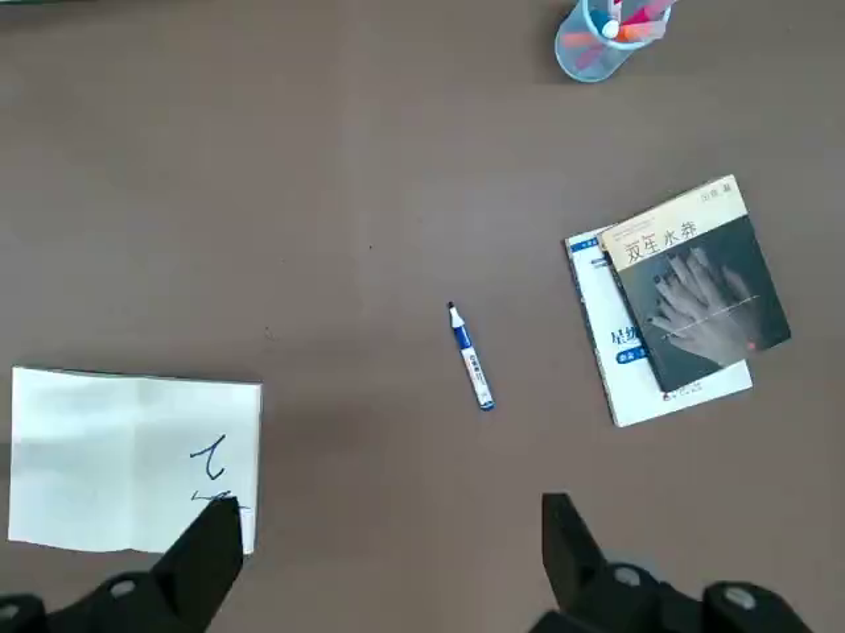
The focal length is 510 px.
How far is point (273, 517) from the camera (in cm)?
62.4
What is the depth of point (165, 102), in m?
0.588
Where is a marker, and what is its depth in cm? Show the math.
Pixel: (458, 329)
Edge pixels: (450, 302), (489, 409)
Apparent size = √((489 − 450)² + (409 − 302)²) = 114 px
Actual size ≈ 13.6 cm
Distance = focal length × actual size / apparent size = 510 × 13.6 / 114 = 60.8 cm
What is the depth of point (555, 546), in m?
0.123
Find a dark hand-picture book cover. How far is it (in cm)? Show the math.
Pixel: (688, 260)
Edge pixels: (665, 203), (731, 365)
Apparent size = √((731 − 665)² + (365 − 203)²) = 175 px
Actual size ≈ 20.9 cm
Distance = focal length × actual size / apparent size = 510 × 20.9 / 175 = 60.9 cm
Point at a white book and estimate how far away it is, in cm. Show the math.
Pixel: (122, 458)
Edge pixels: (12, 457), (256, 467)
Apparent size = √((256 − 12)² + (467 − 457)²) = 244 px
Actual size ≈ 28.7 cm
Distance = focal length × actual size / apparent size = 510 × 28.7 / 244 = 60.0 cm
